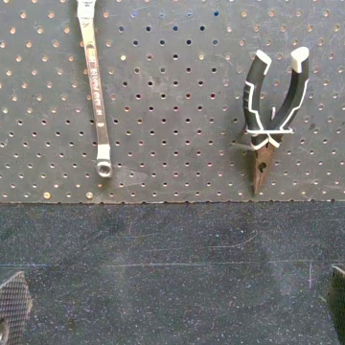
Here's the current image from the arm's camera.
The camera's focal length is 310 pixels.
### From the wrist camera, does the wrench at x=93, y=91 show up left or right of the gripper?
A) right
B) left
B)

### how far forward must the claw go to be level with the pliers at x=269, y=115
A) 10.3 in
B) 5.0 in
A)

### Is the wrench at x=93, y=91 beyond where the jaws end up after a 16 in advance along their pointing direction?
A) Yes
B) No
B)

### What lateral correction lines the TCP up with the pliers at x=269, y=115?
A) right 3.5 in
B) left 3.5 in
A)

